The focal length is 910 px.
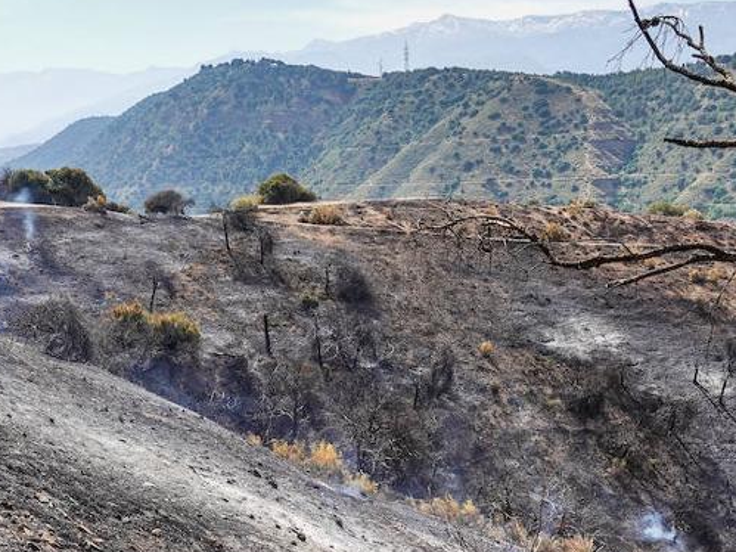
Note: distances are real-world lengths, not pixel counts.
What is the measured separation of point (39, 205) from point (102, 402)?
28051 mm

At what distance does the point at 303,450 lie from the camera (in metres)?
20.9

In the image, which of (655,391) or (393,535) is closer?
(393,535)

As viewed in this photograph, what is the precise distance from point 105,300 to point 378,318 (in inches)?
393

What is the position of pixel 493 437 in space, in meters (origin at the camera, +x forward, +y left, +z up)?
(28.54, -3.85, -5.10)

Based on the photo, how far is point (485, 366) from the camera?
32.0m

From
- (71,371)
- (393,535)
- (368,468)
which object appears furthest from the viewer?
(368,468)

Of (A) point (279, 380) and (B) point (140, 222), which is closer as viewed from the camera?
(A) point (279, 380)

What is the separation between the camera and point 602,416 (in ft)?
98.9

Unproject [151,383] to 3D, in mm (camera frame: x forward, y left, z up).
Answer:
(25956, 6353, -3132)

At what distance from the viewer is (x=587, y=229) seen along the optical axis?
4150cm

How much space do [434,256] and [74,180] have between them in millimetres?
22190

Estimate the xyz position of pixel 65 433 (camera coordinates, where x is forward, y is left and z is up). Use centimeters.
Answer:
(1154, 399, -206)

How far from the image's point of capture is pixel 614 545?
2405 centimetres

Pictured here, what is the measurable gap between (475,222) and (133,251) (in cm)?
3261

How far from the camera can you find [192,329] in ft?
94.8

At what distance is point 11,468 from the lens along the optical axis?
8600 mm

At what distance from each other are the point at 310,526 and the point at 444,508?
27.4 ft

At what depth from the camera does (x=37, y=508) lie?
766 cm

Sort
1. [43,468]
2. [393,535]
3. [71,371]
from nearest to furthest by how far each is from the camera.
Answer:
[43,468]
[393,535]
[71,371]

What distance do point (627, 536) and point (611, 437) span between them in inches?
180

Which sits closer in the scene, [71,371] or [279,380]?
[71,371]

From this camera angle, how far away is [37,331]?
24790mm
